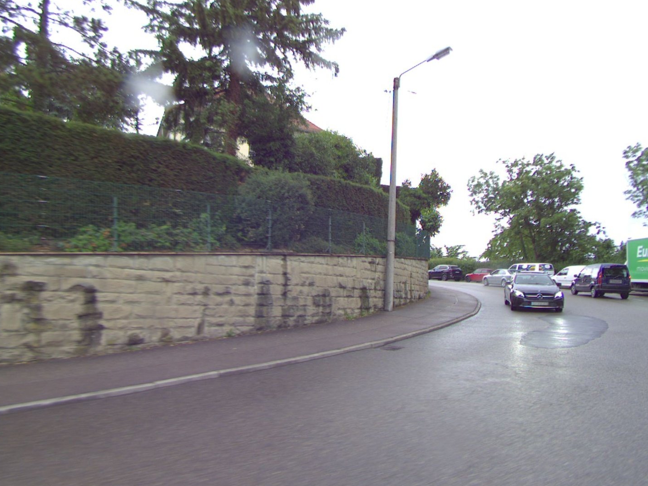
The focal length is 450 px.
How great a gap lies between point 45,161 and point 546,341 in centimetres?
1074

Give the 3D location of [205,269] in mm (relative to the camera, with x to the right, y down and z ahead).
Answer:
(-2559, 540, 9443)

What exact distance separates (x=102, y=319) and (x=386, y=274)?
9967mm

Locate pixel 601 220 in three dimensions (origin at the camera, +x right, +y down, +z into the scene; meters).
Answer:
(27.47, -2.11, 47.45)

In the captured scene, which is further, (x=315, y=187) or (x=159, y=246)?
(x=315, y=187)

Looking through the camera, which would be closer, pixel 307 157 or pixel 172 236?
pixel 172 236

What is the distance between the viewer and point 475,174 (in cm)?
5307

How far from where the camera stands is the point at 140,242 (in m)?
8.75

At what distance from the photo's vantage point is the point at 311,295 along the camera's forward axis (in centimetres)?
1214

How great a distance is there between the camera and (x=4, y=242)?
714 cm

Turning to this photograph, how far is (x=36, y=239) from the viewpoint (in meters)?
7.69

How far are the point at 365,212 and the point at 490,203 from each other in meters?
37.1

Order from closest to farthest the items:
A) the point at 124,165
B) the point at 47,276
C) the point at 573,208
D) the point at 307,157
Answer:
1. the point at 47,276
2. the point at 124,165
3. the point at 307,157
4. the point at 573,208

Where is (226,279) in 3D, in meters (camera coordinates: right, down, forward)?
(-2.21, 0.78, 9.90)

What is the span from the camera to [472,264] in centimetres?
5382

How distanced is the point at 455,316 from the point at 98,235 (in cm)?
1099

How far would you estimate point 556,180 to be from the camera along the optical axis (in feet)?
144

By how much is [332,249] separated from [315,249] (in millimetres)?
844

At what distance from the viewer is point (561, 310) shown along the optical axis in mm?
17345

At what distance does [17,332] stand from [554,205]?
49975 mm

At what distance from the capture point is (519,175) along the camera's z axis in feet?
152

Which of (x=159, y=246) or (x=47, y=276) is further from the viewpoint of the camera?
(x=159, y=246)

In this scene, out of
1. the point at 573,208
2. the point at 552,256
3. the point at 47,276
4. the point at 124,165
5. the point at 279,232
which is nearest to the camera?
the point at 47,276
